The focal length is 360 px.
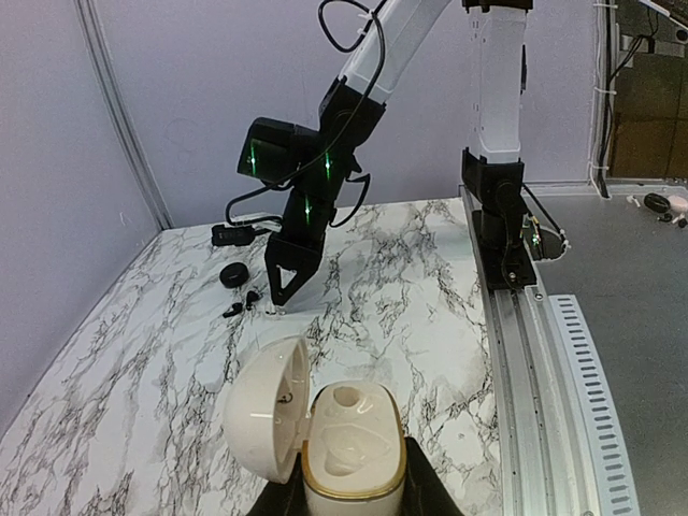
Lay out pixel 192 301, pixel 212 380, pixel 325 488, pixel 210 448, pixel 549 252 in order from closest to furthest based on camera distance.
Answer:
pixel 325 488 → pixel 210 448 → pixel 212 380 → pixel 549 252 → pixel 192 301

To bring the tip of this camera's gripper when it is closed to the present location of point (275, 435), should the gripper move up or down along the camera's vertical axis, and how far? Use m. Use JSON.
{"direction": "up", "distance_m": 0.020}

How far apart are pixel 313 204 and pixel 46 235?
552mm

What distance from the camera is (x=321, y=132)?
36.7cm

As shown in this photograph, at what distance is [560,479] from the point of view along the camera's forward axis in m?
0.239

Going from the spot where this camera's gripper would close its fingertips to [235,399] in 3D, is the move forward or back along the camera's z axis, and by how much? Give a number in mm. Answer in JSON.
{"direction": "back", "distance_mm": 26}

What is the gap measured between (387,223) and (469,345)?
300 mm

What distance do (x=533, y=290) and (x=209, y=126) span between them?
69.2 centimetres

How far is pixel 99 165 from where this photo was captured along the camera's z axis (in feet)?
2.153

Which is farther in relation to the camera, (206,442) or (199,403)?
(199,403)

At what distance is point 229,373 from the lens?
417 millimetres

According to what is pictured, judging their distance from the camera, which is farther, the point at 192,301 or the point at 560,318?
the point at 192,301

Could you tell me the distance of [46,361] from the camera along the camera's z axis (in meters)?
0.498

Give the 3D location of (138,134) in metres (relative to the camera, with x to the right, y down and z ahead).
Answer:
(-0.511, -0.313, 0.733)

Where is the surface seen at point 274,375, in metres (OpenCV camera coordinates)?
(-0.016, 0.023, 0.073)

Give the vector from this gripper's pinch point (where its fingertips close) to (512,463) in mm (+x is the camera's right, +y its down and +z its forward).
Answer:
(142, 123, 173)

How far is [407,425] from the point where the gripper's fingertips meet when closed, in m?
0.256

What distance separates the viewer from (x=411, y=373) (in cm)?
37.1

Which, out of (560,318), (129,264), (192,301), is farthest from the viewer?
(129,264)

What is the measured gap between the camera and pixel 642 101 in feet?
5.581

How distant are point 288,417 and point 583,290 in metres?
0.458

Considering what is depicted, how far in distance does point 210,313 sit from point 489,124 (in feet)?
1.529

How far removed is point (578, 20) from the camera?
447mm

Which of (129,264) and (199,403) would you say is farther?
(129,264)

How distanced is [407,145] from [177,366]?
0.551 meters

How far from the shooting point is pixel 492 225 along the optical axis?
0.476 metres

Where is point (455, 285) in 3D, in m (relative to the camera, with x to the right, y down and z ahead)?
(0.138, 0.027, 0.465)
